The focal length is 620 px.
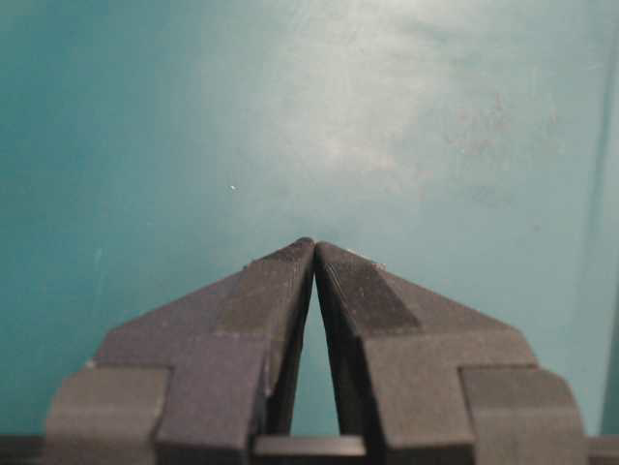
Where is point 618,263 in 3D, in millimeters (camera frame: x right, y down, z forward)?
(124, 13, 237)

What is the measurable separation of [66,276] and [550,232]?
0.608 ft

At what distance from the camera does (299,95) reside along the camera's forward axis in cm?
27.5

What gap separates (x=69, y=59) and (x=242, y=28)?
80 mm

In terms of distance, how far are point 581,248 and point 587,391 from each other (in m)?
0.058

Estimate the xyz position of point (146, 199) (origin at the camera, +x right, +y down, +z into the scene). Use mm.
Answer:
(-59, -12, 240)

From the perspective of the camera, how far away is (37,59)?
277mm

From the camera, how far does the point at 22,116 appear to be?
0.853ft

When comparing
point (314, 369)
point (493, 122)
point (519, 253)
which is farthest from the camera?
point (493, 122)

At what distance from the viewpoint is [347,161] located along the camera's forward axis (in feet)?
0.843

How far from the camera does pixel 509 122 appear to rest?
0.897 feet

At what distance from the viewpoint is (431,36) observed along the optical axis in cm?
29.0

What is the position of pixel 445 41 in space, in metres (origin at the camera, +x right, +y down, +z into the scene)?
(0.069, -0.088, 0.289)

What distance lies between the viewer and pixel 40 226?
0.231 metres

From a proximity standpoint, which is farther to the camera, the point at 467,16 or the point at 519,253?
the point at 467,16

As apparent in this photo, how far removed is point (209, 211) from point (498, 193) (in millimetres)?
118

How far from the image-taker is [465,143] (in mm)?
267

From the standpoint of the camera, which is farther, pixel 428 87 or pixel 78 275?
pixel 428 87

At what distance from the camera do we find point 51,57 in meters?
0.278

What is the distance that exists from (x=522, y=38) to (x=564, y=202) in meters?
0.090

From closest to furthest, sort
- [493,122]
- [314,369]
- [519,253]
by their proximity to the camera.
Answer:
[314,369], [519,253], [493,122]

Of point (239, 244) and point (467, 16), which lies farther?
point (467, 16)

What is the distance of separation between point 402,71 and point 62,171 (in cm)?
15.5
